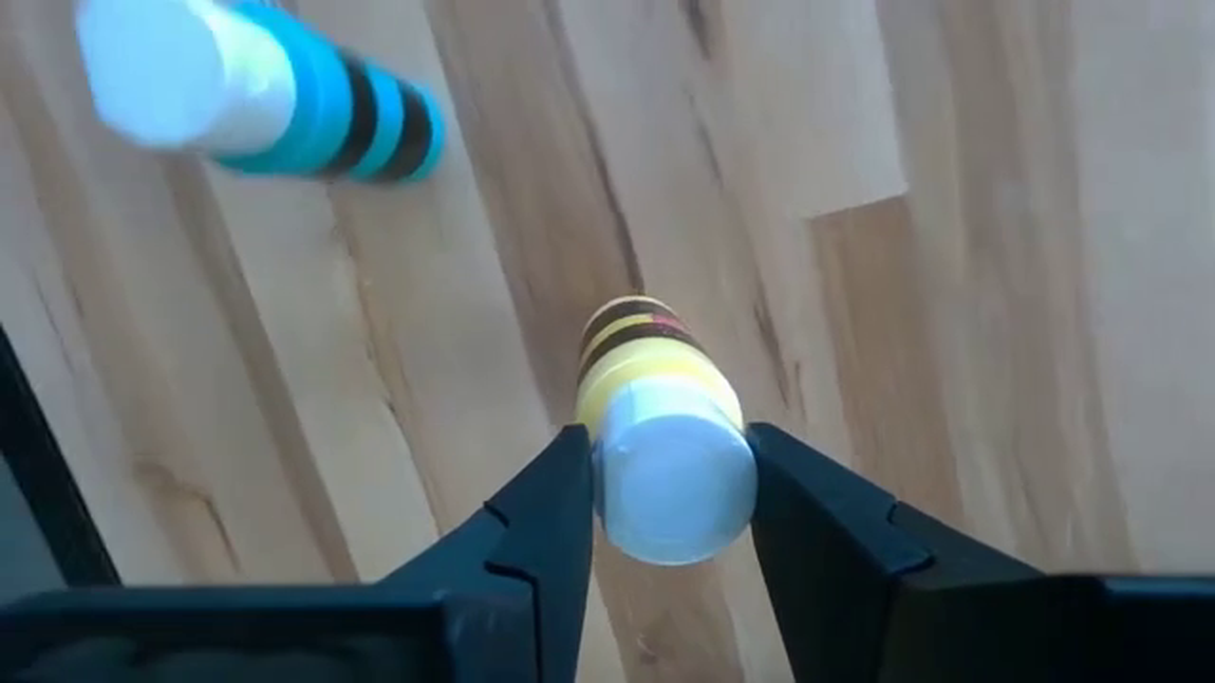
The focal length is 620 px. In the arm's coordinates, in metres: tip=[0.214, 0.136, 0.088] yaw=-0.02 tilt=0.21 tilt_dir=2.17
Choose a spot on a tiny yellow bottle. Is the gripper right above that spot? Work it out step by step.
Tiny yellow bottle: at (654, 427)
Going straight down, the gripper lands at: (679, 444)
Error right in the picture ≈ -0.004 m
Error up in the picture ≈ 0.008 m
Picture right, in the arm's axes = (cos(yaw), sin(yaw)) = (cos(-0.02), sin(-0.02)) = (1.000, -0.020)
Picture up, in the arm's axes = (-sin(yaw), cos(yaw)) = (0.020, 1.000)
Move = error right · picture right + error up · picture up = -0.004 · (1.000, -0.020) + 0.008 · (0.020, 1.000) = (-0.004, 0.008) m
Goal = tip + move = (0.214, 0.136) + (-0.004, 0.008) = (0.210, 0.144) m
Length of the move = √((-0.004)² + 0.008²) = 0.009 m
Lined up (within 0.02 m)? 0.009 < 0.02, so yes
